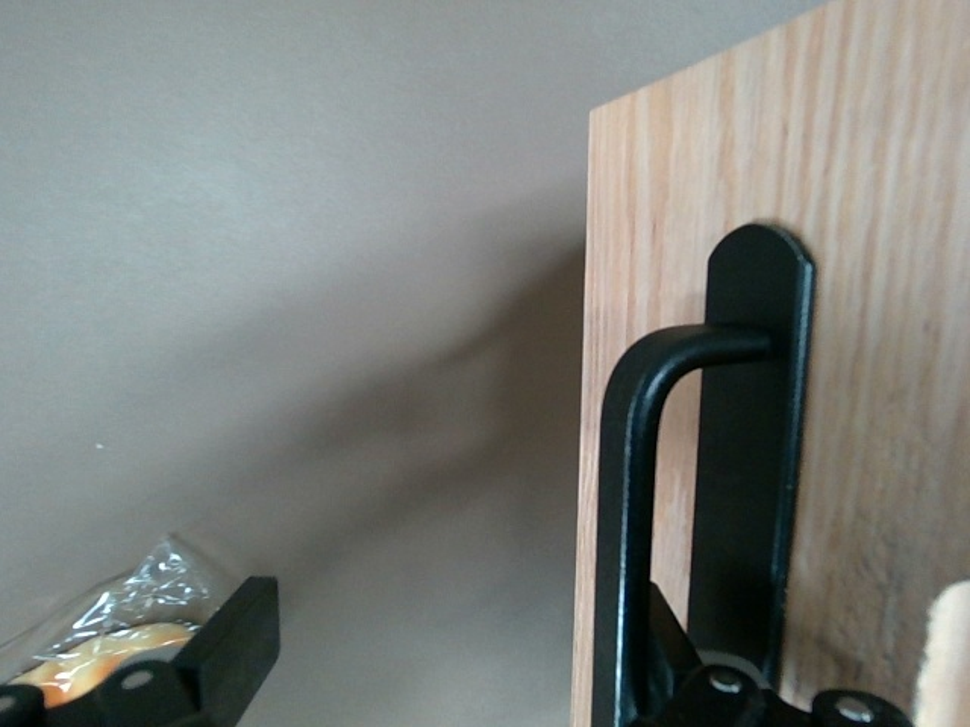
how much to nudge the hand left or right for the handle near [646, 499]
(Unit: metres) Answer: 0.044 right
